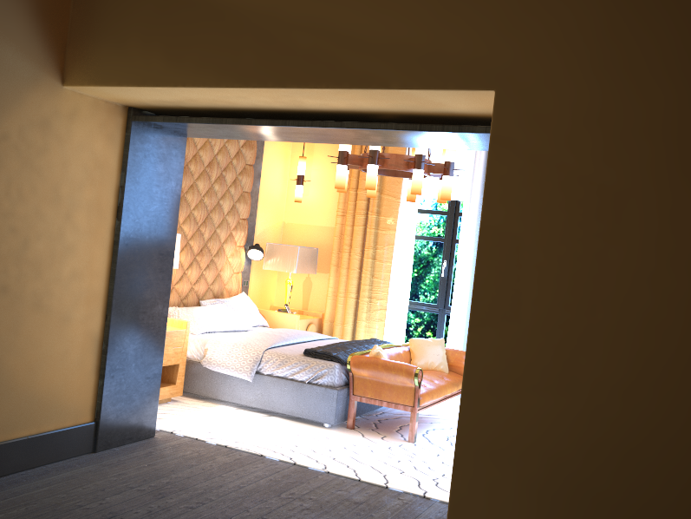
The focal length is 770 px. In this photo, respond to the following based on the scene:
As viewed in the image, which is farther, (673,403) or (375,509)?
(375,509)

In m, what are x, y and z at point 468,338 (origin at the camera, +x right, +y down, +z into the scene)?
(0.53, 0.34, 3.30)

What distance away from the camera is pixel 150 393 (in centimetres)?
528

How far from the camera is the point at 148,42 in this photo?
4.08 metres

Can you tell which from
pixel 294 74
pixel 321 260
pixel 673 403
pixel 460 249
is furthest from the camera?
pixel 321 260

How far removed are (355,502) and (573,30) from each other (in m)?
2.84

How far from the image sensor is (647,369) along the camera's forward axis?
300 cm

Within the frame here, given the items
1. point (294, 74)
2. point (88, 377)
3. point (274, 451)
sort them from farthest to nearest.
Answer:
point (274, 451) > point (88, 377) > point (294, 74)

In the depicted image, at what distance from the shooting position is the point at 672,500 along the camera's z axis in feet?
9.69

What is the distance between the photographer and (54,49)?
4243 millimetres

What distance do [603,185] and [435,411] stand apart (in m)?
4.60

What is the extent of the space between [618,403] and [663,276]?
0.52 meters

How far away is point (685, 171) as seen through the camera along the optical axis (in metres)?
2.97

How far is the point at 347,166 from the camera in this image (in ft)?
21.1

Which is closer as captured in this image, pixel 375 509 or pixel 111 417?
pixel 375 509

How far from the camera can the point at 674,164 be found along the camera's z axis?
299cm

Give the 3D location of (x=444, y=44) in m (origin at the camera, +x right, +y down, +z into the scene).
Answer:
(0.43, -0.94, 3.39)

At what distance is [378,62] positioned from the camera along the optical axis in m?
3.52

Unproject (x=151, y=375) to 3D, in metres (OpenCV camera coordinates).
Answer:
(-1.34, 0.80, 5.26)

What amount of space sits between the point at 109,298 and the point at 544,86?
3.00 m

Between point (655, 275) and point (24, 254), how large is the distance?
10.5 feet

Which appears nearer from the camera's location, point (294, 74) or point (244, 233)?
point (294, 74)

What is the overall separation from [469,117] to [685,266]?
1417 millimetres
